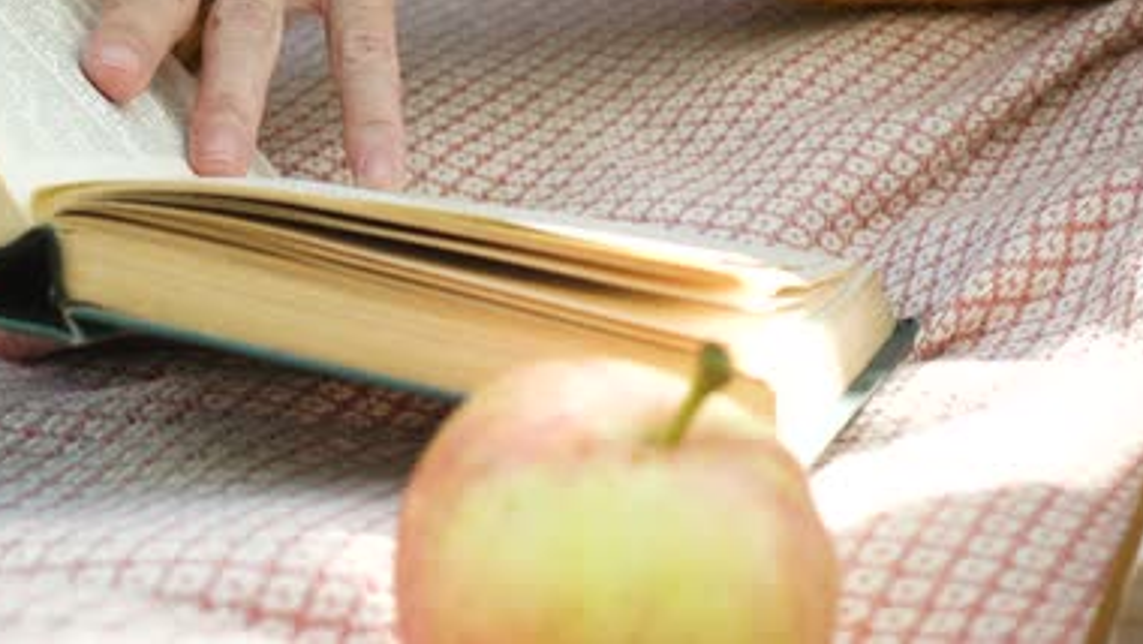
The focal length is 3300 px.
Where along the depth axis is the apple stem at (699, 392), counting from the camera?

I'd say 54.1 cm.

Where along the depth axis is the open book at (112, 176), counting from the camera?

I'd say 65.1 cm.

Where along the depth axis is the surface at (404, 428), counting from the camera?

I'd say 69.4 cm.

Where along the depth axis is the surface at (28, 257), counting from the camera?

I'd say 63.2 cm.

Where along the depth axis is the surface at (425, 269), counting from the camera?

I'd say 62.2 cm.

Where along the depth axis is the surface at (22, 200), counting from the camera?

I'd say 63.0 cm.

